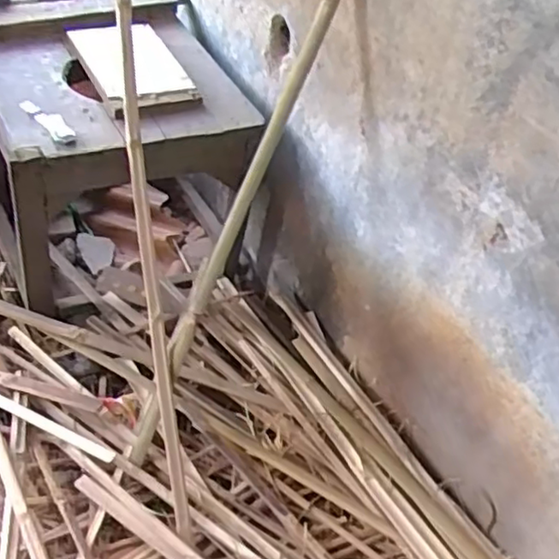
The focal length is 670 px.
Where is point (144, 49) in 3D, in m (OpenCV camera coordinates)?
(-0.227, -0.385, 1.126)

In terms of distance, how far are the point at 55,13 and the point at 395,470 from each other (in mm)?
928

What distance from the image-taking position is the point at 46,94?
3.380 feet

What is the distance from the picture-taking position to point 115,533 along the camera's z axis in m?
0.995

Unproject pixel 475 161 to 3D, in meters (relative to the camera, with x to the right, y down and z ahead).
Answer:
(0.238, -0.144, 0.835)

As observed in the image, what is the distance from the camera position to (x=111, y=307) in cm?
122.3

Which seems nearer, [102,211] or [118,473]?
[118,473]

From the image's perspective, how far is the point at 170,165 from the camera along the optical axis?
1.083 m

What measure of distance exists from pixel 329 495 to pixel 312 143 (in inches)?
21.96

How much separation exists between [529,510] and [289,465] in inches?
13.93

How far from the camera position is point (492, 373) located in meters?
0.926

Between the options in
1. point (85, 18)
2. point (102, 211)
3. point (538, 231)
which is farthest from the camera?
point (102, 211)

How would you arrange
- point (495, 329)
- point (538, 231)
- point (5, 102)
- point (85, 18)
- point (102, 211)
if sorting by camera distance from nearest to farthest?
point (538, 231), point (495, 329), point (5, 102), point (85, 18), point (102, 211)

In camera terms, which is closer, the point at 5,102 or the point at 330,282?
the point at 5,102

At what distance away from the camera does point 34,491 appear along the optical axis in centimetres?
100.2

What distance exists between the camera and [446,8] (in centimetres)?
82.2

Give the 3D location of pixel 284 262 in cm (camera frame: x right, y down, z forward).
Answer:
(0.9, -3.2, 128.2)

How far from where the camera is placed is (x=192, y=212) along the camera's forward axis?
4.832 ft

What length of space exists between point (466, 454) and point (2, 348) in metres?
0.768

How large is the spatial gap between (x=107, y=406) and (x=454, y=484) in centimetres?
55.5

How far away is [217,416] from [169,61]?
60.0 cm

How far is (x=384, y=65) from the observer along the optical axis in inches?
35.67

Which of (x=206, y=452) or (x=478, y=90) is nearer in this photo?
(x=478, y=90)
